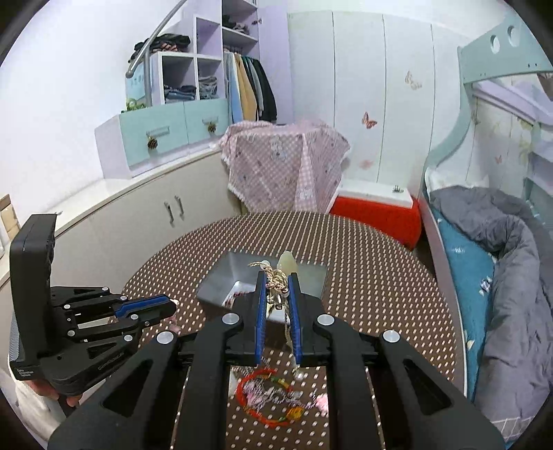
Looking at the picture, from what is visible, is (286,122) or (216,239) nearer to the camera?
(216,239)

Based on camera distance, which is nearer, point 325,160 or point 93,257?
point 93,257

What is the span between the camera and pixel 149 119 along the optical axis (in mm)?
737

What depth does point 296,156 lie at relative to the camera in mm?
1011

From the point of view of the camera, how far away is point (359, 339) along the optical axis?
65 mm

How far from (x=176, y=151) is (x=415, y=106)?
1.619 m

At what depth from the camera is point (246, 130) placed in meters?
1.136

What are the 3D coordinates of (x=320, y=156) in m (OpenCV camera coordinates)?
(0.266, -0.405, 1.199)

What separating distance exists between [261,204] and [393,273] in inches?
38.06

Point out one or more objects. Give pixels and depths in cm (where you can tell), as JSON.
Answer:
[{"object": "bunk bed", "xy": [484, 277]}, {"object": "dotted round table", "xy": [380, 277], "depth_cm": 32.2}]

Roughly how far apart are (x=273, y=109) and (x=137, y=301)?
1604 millimetres

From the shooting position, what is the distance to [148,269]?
367 mm

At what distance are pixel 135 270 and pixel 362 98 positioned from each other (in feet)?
5.762

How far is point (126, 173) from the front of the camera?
75.2cm

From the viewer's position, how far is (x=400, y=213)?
1263mm

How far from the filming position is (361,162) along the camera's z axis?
5.095 feet

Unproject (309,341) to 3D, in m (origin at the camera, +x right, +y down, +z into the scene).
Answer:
(0.012, 0.041, 0.068)

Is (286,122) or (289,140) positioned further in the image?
(286,122)
